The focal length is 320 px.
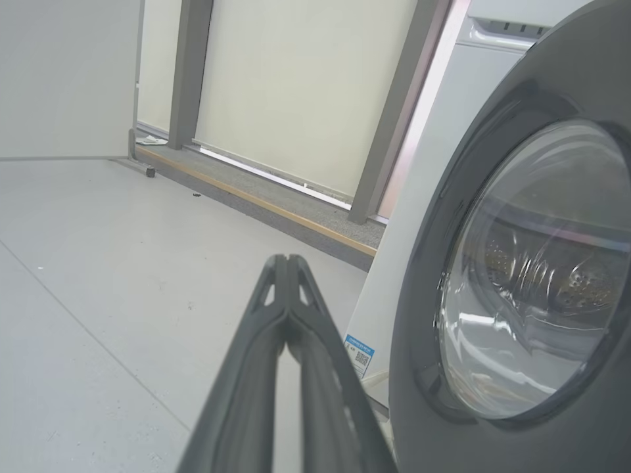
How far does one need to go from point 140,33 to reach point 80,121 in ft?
1.607

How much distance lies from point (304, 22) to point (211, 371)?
1.555 m

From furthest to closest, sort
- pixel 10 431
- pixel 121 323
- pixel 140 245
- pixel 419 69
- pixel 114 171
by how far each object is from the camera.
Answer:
pixel 114 171, pixel 419 69, pixel 140 245, pixel 121 323, pixel 10 431

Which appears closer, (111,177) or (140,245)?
(140,245)

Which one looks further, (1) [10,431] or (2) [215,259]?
(2) [215,259]

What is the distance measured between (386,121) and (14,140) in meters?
1.568

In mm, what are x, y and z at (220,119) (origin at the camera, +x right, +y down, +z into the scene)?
(-569, -702, 1899)

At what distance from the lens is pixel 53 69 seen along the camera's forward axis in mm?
1225

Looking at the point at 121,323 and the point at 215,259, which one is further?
the point at 215,259

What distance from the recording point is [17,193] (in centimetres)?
114.6

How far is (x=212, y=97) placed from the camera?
1.881m

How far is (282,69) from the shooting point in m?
1.630

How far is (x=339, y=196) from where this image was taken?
165.3 cm

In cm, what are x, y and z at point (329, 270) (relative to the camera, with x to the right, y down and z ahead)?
(5.3, 13.4, 130.2)

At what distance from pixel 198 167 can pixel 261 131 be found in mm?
399

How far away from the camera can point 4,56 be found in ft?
3.589

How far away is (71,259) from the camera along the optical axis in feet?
2.912

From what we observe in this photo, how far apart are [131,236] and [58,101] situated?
0.763m

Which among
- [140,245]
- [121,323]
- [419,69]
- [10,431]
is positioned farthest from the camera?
[419,69]

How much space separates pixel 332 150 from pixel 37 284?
4.262 feet

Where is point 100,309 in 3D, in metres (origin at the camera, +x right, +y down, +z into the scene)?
(-0.522, 0.178, 0.759)

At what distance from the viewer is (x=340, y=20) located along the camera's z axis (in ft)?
4.728

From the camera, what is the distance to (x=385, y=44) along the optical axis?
4.557 ft
